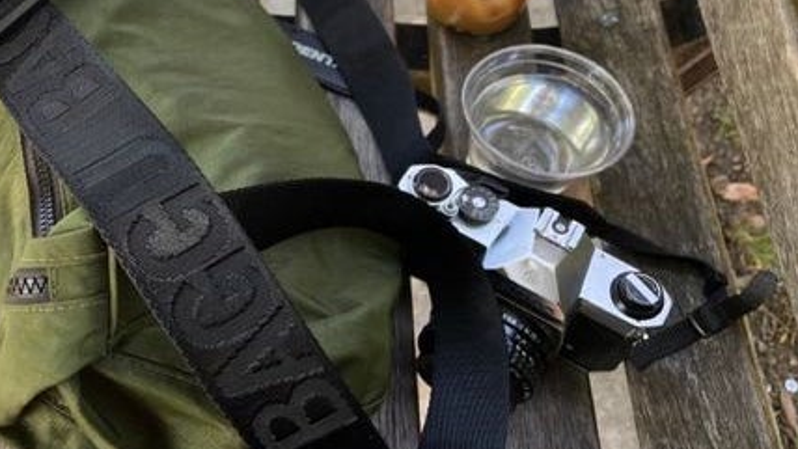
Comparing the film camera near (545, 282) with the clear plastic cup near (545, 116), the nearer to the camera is the film camera.
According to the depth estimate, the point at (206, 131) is 69.2cm from the camera.
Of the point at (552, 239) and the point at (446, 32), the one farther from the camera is the point at (446, 32).
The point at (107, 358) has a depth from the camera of 61.7cm.
